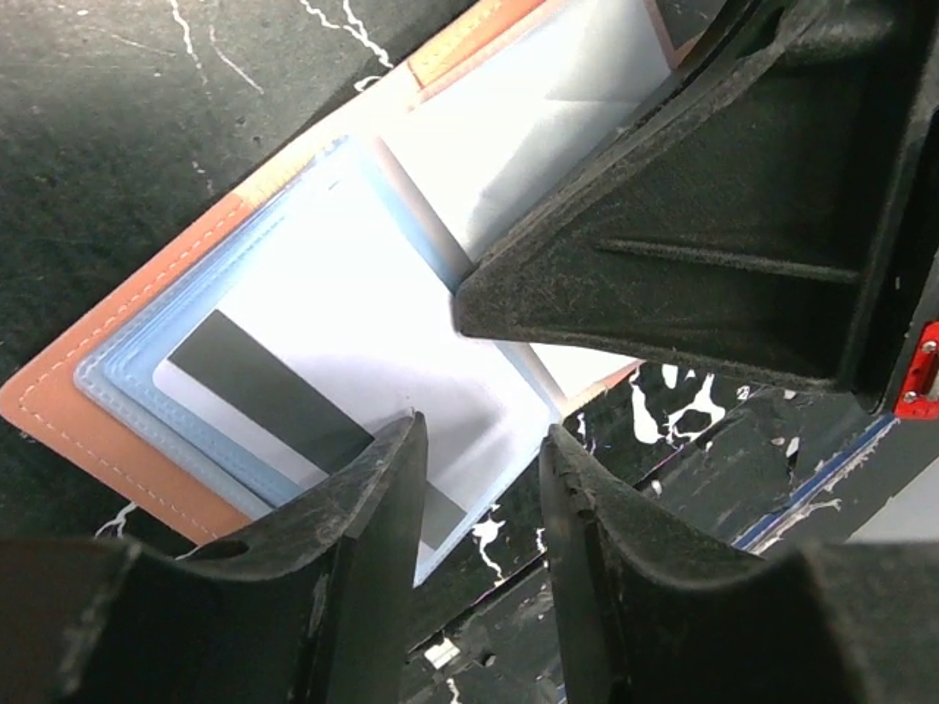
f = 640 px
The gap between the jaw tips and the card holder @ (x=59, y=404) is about 85 millimetres.
